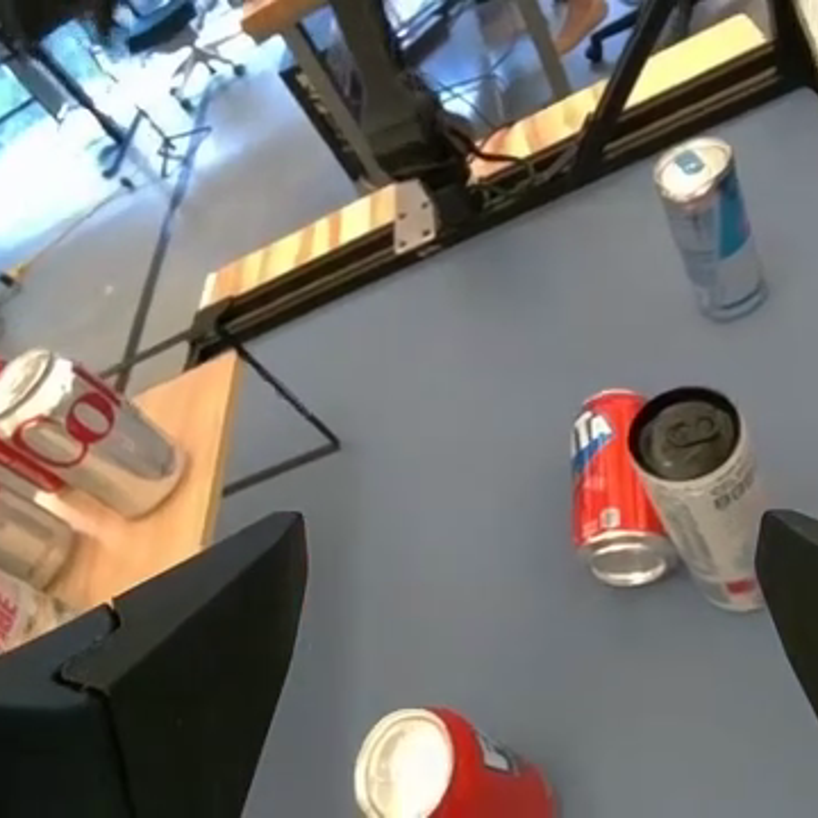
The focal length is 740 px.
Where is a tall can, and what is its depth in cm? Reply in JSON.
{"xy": [691, 453], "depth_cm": 34.2}
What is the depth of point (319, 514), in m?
0.66
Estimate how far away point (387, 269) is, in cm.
85.9
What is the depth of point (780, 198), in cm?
63.9
